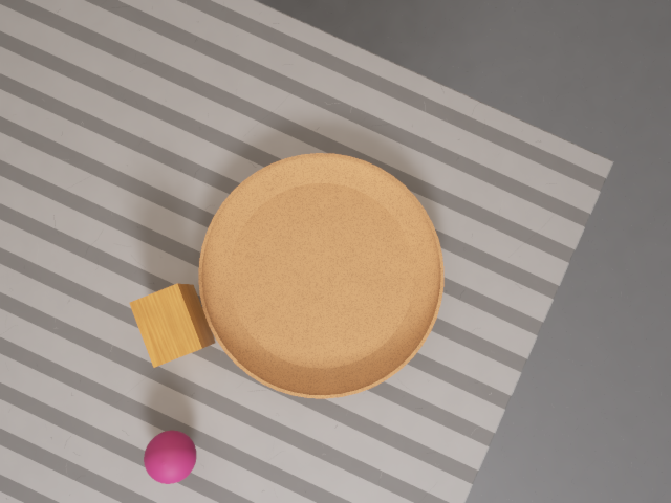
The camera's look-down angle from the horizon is 86 deg.
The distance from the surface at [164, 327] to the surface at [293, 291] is 15.2 cm.
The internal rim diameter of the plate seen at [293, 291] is 27.1 cm.
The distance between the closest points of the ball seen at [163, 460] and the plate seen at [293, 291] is 9.5 cm.
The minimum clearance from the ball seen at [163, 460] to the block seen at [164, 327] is 7.5 cm.
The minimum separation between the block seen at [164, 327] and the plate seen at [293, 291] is 0.5 cm.
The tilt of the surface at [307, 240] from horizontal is 0 deg.
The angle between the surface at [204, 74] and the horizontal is 0 deg.
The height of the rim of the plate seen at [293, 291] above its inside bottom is 2.0 cm.
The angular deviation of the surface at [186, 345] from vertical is 90 deg.
